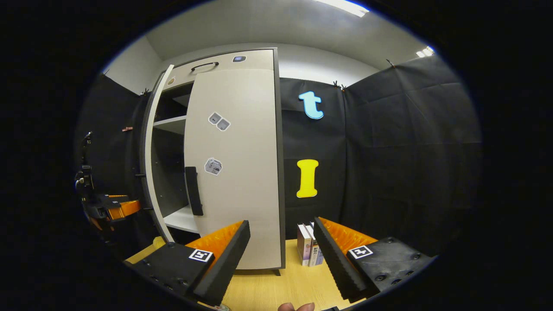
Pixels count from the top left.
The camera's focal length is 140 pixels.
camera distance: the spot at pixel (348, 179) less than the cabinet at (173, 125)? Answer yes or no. no
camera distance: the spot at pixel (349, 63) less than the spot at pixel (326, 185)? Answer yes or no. no
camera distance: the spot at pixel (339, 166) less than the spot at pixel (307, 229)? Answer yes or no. no
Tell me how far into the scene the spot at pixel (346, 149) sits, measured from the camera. ~114.4 centimeters
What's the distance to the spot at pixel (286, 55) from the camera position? ~127.7 centimeters
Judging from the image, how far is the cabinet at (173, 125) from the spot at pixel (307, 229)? ~83.2 centimeters
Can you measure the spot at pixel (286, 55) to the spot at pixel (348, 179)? ~176.1 centimeters
